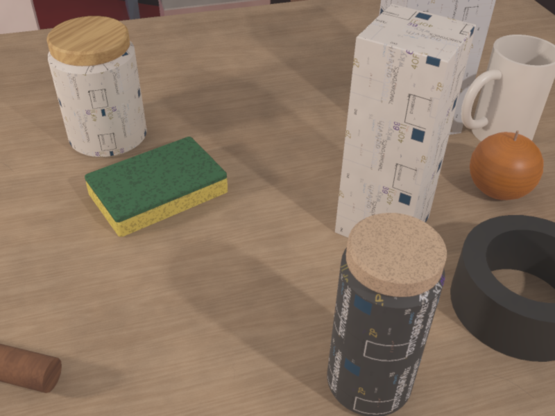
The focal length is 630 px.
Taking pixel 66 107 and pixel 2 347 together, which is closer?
pixel 2 347

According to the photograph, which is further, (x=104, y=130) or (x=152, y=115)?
(x=152, y=115)

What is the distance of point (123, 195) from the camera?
56.9cm

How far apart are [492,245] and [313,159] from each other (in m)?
0.214

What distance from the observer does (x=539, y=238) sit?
51.3 centimetres

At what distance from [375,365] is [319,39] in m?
0.558

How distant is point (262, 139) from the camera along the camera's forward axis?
26.67 inches

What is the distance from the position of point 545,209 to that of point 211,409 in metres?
0.370

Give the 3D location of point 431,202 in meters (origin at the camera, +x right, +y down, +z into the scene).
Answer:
(0.139, -0.005, 0.569)

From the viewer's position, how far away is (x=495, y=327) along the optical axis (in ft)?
1.535

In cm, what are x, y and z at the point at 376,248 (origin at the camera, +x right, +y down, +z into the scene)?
(5.6, 2.3, 35.8)

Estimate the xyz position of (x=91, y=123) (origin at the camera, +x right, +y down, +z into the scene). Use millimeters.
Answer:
(-181, -82, 613)

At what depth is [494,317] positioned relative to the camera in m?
0.463

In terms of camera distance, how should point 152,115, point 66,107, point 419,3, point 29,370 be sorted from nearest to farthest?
point 29,370 → point 419,3 → point 66,107 → point 152,115

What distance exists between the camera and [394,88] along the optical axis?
0.451 meters

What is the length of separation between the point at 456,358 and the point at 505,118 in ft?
0.940

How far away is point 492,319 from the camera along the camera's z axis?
46.6cm

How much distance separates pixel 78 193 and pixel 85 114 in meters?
0.077

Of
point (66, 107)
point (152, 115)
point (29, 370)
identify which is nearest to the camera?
point (29, 370)

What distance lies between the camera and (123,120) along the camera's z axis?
62.3 centimetres

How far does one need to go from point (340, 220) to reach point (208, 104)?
251 mm

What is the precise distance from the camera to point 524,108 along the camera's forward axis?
2.084ft
